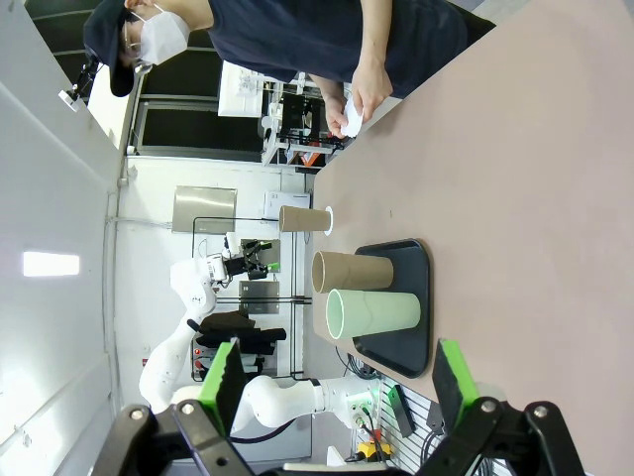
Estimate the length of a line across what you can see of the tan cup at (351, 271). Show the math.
Physical span: about 16.9 cm
Endpoints: (312, 271), (392, 271)
Apparent span = 392 - 312 = 80 px
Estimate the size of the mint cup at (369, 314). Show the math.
Physical span: about 17.1 cm
Endpoints: (327, 314), (419, 314)
Apparent span = 419 - 327 = 92 px
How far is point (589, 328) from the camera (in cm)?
30.1
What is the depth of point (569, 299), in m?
0.33
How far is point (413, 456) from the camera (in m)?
0.85
